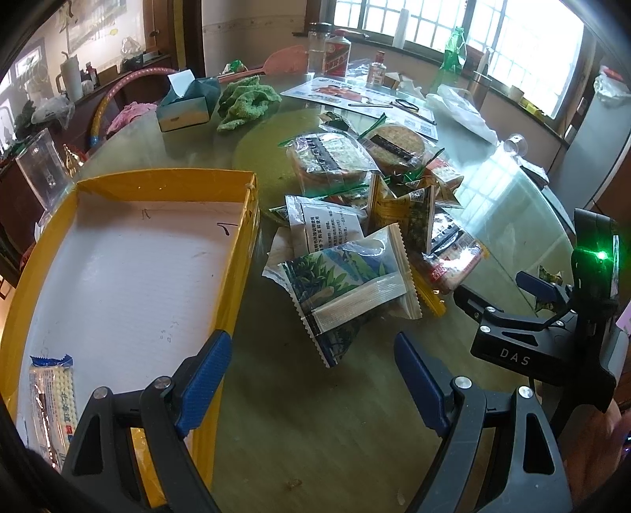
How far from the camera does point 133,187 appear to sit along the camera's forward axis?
0.176 meters

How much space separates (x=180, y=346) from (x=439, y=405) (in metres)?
0.148

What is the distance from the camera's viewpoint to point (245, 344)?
17.2cm

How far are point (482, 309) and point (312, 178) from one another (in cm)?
16.5

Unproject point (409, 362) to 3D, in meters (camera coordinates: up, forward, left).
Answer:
(-0.040, 0.091, -0.041)

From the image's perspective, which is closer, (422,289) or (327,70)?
(422,289)

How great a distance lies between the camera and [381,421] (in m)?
0.150

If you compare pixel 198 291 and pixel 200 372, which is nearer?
pixel 200 372

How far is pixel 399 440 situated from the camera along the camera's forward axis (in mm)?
141

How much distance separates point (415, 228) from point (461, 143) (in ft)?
1.267

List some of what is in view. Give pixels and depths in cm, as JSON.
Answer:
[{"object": "yellow tray", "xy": [237, 253], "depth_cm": 13.8}, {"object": "plastic bag", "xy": [462, 111], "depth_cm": 38.0}, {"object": "green-and-white pouch", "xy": [347, 284], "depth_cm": 13.8}, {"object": "green cloth", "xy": [249, 101], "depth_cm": 29.2}, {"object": "tissue box", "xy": [185, 105], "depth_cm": 26.4}]

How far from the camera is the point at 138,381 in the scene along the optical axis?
0.116 meters

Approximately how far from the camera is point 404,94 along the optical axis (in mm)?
511

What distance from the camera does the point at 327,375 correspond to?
6.59 inches

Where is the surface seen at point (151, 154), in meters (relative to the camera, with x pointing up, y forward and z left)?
(0.160, 0.262, 0.229)

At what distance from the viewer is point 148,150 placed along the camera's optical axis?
26.7 centimetres

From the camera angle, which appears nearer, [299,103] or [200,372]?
[200,372]

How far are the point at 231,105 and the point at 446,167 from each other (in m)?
0.323
